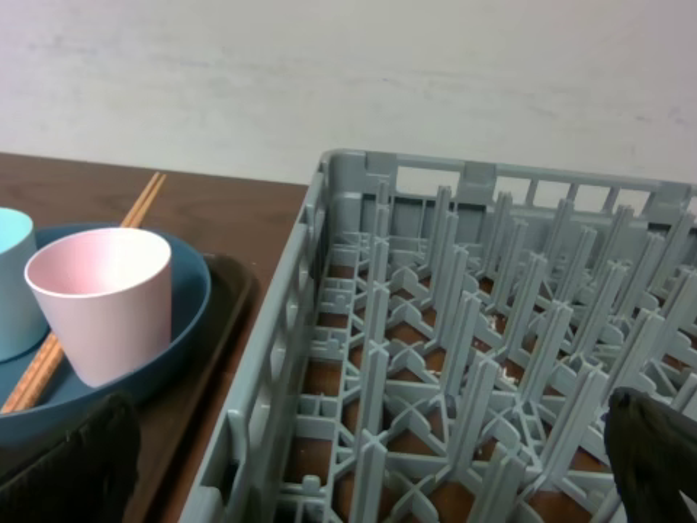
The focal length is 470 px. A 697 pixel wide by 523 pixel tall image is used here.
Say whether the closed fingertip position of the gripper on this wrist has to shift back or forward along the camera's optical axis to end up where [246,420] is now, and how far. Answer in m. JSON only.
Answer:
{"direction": "forward", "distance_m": 0.087}

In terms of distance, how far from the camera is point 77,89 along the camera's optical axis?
0.578 meters

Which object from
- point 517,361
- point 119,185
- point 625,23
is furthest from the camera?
point 119,185

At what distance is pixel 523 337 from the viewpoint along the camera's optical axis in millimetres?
349

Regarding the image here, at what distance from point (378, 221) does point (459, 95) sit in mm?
205

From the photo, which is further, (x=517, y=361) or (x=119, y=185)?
(x=119, y=185)

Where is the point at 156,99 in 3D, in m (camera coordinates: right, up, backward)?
(-0.232, 0.196, -0.572)

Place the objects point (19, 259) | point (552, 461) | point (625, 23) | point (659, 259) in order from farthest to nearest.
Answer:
point (625, 23) > point (659, 259) > point (19, 259) > point (552, 461)

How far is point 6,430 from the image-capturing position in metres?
0.233

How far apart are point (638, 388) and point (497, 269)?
0.162 m

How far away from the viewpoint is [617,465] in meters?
0.082

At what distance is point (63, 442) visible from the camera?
78 millimetres

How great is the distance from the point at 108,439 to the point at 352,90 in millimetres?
510

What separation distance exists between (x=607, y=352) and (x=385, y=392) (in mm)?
179

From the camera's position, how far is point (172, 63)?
548mm

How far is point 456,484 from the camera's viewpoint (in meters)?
0.262

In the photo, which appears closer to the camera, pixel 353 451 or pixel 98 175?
pixel 353 451

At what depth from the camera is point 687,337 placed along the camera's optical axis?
0.393 m

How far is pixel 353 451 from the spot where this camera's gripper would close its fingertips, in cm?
18.4

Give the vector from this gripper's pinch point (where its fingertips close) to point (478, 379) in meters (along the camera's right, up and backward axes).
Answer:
(0.061, -0.024, -0.135)

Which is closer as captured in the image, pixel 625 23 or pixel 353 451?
pixel 353 451

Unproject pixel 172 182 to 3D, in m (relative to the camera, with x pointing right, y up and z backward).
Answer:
(-0.219, 0.099, -0.590)

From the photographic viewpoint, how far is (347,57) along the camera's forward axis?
522 mm

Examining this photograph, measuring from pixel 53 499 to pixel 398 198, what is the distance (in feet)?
1.274

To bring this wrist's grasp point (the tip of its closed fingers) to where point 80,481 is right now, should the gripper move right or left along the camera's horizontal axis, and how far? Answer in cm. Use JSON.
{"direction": "left", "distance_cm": 4.7}

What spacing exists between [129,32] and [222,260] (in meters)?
0.303

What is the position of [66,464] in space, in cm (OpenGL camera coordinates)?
(-4.5, -3.2, -7.5)
